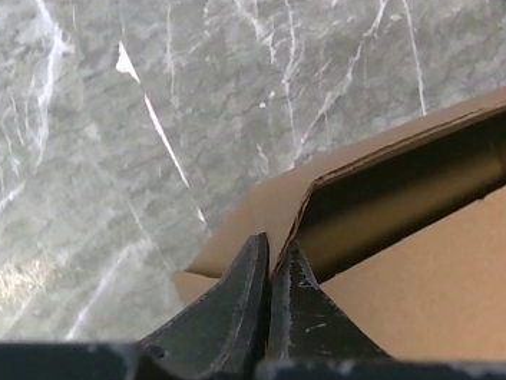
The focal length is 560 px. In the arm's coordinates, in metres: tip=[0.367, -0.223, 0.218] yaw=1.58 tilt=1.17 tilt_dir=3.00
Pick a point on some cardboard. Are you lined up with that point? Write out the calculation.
Cardboard: pixel (470, 231)
Going straight down, the gripper lands at: (171, 292)
Gap right in the picture ≈ 0.075 m
Gap up in the picture ≈ 0.013 m
Picture right, in the arm's axes = (cos(yaw), sin(yaw)) = (cos(1.58), sin(1.58)) = (-0.009, 1.000)
Picture up, in the arm's axes = (-sin(yaw), cos(yaw)) = (-1.000, -0.009)
Move = gap right × picture right + gap up × picture up = 0.075 × (-0.009, 1.000) + 0.013 × (-1.000, -0.009) = (-0.014, 0.075) m
New position = tip + move = (0.367, -0.223) + (-0.014, 0.075) = (0.353, -0.148) m
Length of the move = √((-0.014)² + 0.075²) = 0.076 m
Lined up (within 0.02 m)? 0.076 ≥ 0.02, so no
